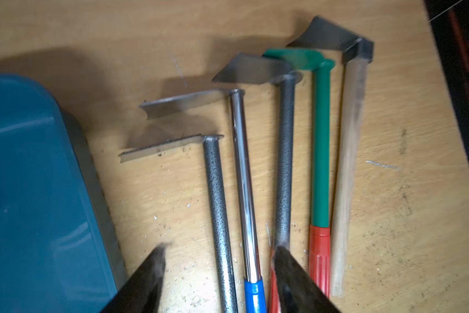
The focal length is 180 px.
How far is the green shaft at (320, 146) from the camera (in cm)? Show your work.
True size: about 21.8 cm
Opposite edges: (318, 226), (323, 61)
Size in the image = sqrt((323 - 318)^2 + (226 - 61)^2) = 165 px
Distance from the camera = focal length * true size / size in the image = 180 * 21.8 / 165 = 23.8 cm
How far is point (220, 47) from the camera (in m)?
0.271
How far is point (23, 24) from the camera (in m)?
0.236
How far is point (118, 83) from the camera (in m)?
0.248
